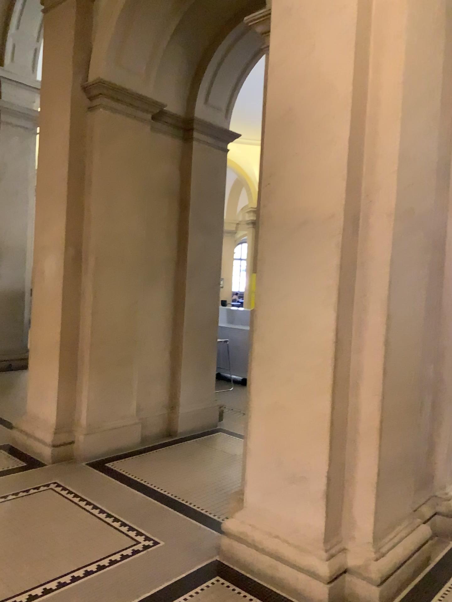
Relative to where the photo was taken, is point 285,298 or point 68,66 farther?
point 68,66

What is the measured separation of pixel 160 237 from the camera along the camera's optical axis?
16.3 feet

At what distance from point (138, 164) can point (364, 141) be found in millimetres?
2576

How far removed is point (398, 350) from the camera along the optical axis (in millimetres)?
2701

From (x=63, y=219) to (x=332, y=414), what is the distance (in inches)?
114

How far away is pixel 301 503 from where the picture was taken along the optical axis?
2639mm

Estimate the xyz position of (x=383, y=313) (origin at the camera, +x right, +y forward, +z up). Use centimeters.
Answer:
(81, 256, -9)

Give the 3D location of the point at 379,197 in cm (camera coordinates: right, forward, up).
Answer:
(78, 257, 49)

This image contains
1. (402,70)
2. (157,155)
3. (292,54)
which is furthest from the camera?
(157,155)

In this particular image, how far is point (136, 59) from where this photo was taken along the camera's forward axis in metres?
4.40

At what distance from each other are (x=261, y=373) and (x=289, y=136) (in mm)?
1323

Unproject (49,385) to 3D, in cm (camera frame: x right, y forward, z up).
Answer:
(-152, 435, -79)

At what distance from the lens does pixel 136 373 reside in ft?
15.5

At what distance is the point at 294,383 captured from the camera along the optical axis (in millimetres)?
2691

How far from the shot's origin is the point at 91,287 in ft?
14.1

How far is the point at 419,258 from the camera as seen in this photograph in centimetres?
284

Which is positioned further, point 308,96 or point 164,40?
point 164,40

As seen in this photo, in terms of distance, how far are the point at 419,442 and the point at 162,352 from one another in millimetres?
2567

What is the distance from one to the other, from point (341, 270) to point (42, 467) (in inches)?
117

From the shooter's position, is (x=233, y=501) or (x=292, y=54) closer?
(x=292, y=54)

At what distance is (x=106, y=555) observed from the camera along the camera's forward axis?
2840mm

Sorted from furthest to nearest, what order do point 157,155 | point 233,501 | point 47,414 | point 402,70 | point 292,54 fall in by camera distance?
point 157,155 → point 47,414 → point 233,501 → point 292,54 → point 402,70

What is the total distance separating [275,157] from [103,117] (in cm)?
219
